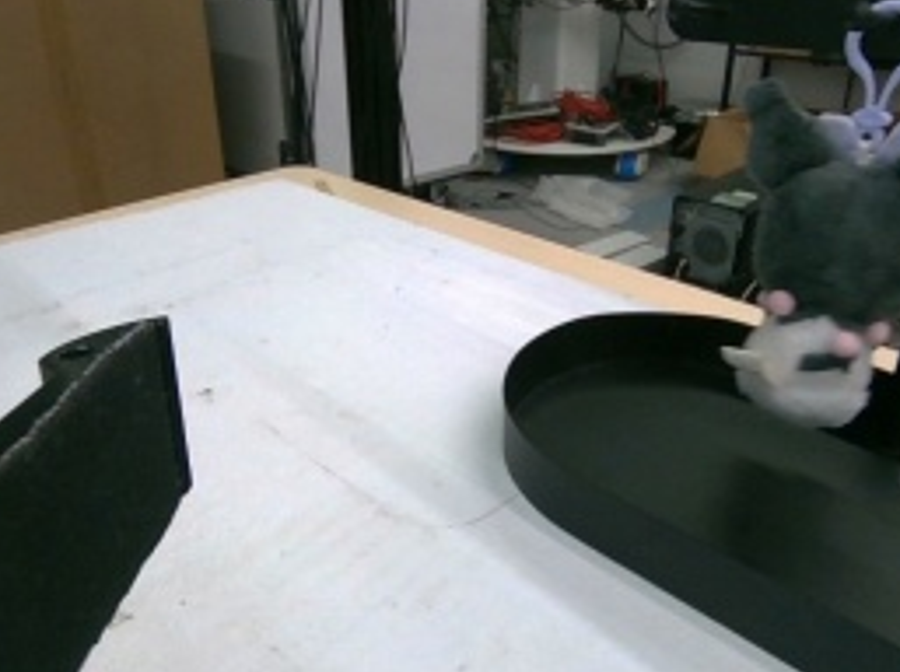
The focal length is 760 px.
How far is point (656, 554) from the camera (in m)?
0.265
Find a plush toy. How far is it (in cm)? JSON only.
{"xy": [873, 197], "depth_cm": 27.2}
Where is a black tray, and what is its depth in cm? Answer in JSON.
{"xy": [768, 519], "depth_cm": 30.1}
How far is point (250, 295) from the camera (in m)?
0.492
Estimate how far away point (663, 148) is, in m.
3.217
